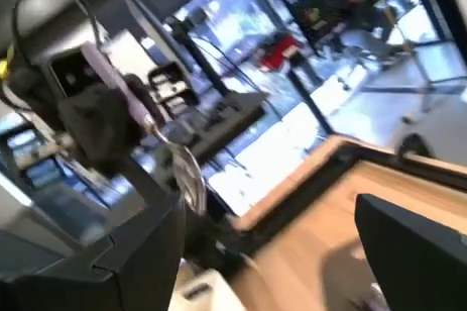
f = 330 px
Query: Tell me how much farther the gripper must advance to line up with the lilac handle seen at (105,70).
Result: Looks like 8.4 in.
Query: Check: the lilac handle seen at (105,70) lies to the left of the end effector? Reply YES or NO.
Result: YES
